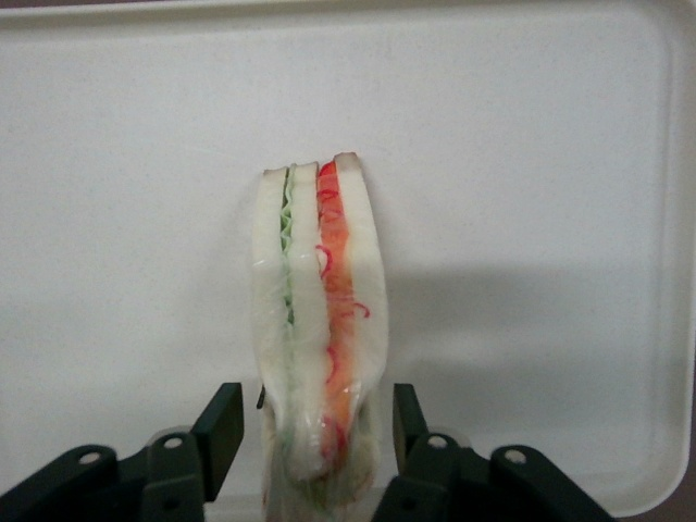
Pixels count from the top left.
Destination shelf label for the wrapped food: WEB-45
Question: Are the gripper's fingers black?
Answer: Yes, they are black.

Question: Give me the direct distance from the cream-white tray at [523, 163] to the sandwich at [322, 315].
Answer: 5.1 in

Question: Is the sandwich at [322, 315] set back farther from the camera than the cream-white tray at [523, 163]? Answer yes or no.
Answer: No

Question: Is point [334, 333] at less than 7 in from the camera? Answer yes or no.
Answer: Yes

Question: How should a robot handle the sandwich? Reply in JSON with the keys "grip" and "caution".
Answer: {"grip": "gentle, from both sides", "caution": "avoid squashing the soft bread or tearing the clear wrapper"}

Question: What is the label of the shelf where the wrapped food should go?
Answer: WEB-45

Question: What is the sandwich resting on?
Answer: A white tray

